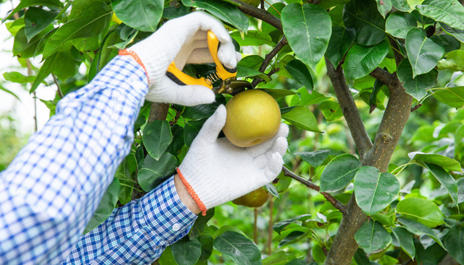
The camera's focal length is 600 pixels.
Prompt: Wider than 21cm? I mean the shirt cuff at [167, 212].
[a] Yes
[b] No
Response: b

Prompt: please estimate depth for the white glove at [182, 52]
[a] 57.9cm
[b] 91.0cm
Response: b

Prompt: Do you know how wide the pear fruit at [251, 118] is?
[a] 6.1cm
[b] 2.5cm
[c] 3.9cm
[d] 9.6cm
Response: d

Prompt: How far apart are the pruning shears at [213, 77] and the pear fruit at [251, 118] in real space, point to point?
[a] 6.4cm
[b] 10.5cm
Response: b

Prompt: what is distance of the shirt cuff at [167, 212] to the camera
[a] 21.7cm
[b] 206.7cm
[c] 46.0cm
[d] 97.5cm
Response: d

